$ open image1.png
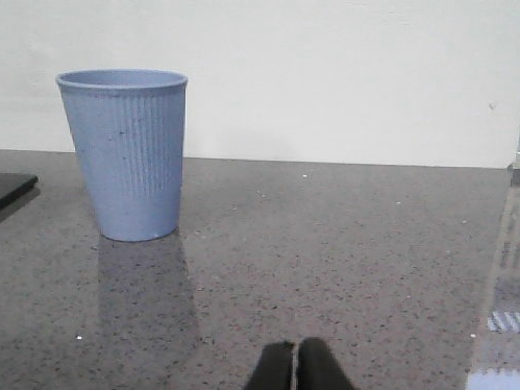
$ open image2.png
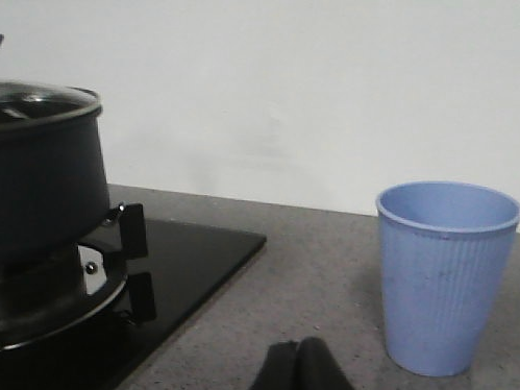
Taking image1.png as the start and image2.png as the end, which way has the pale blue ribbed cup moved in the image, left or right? right
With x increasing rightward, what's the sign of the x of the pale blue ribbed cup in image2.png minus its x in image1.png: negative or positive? positive
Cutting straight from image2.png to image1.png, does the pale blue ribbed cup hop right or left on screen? left
